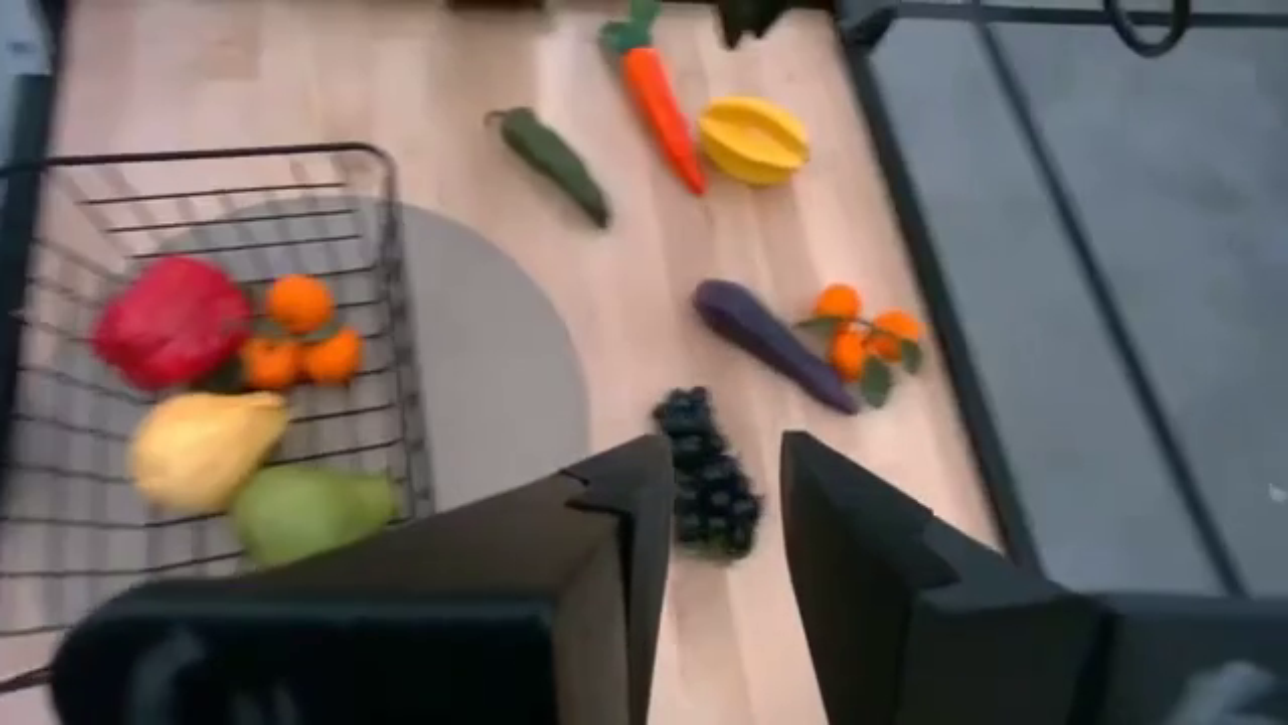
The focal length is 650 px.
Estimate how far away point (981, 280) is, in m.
1.851
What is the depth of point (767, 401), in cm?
54.4
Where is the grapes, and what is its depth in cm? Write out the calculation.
Pixel: (703, 474)
Endpoints: (693, 388), (725, 558)
Apparent size = √((725 - 693)² + (558 - 388)²) = 173 px
Real size ≈ 12.8 cm
Depth = focal length × real size / apparent size = 650 × 12.8 / 173 = 48.1 cm
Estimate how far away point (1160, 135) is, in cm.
225.2
